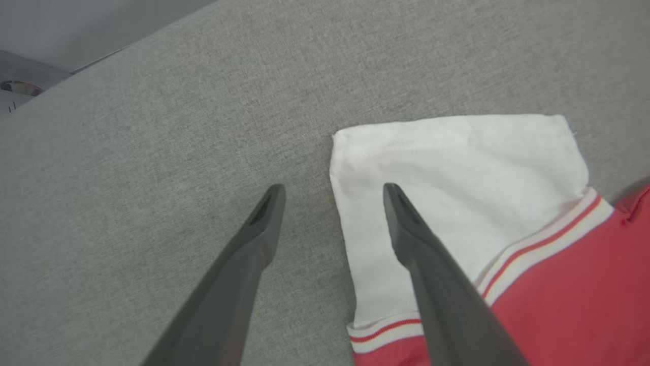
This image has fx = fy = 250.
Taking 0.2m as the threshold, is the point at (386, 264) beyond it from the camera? No
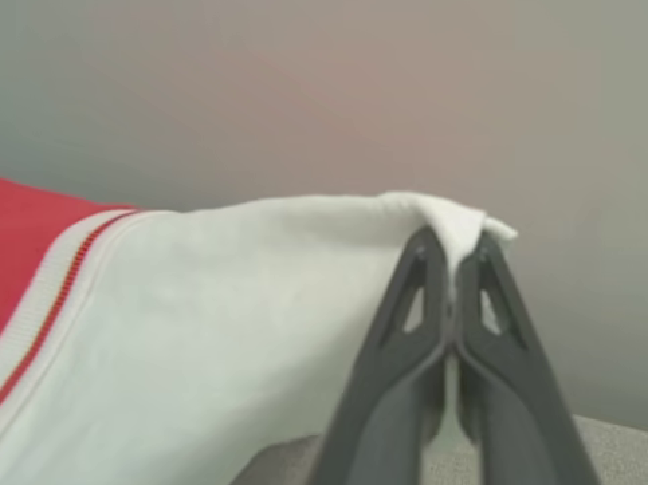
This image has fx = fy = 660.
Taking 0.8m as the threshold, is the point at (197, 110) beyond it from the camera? No
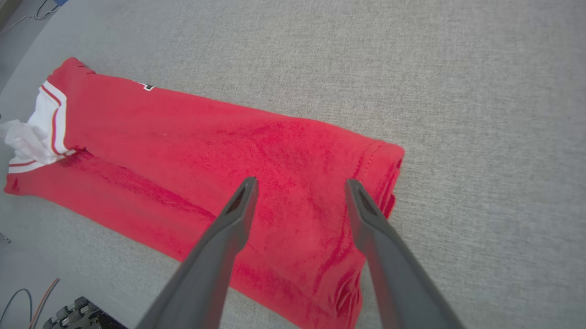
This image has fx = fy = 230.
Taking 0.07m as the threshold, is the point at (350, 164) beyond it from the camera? Yes
